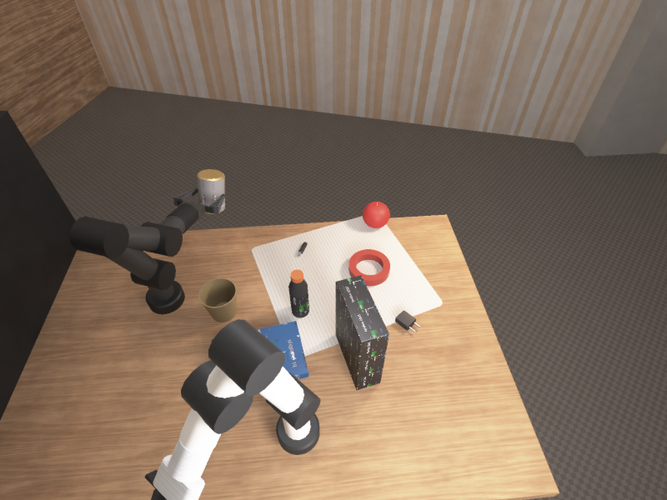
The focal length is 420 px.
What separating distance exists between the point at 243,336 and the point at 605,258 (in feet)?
8.038

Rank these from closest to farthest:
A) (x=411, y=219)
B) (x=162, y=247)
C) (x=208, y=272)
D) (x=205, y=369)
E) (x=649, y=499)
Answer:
(x=205, y=369)
(x=162, y=247)
(x=208, y=272)
(x=411, y=219)
(x=649, y=499)

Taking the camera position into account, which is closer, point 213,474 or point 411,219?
point 213,474

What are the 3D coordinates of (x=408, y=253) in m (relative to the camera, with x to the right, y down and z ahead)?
(0.215, 0.011, 1.200)

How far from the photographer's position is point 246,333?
522mm

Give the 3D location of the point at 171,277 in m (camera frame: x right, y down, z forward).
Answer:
(-0.395, 0.068, 1.015)

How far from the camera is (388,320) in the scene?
1046 mm

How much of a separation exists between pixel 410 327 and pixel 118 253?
26.26 inches

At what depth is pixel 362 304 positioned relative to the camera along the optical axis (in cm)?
82.6

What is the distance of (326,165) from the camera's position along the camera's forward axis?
293.8cm

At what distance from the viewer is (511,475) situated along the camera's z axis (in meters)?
0.806

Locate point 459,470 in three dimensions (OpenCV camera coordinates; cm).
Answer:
(24.6, 43.0, 81.2)

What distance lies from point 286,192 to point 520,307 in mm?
1553

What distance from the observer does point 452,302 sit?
108.4cm

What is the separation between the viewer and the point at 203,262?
117.9 centimetres

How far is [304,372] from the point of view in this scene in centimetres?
92.8

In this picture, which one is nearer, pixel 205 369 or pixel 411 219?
pixel 205 369

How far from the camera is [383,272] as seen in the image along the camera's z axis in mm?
1122

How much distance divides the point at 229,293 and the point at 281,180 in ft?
6.102

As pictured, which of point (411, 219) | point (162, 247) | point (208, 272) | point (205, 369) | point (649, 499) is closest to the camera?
point (205, 369)

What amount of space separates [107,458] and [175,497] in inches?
14.19

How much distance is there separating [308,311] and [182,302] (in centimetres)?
32.7

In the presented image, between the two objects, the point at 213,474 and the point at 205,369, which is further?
the point at 213,474
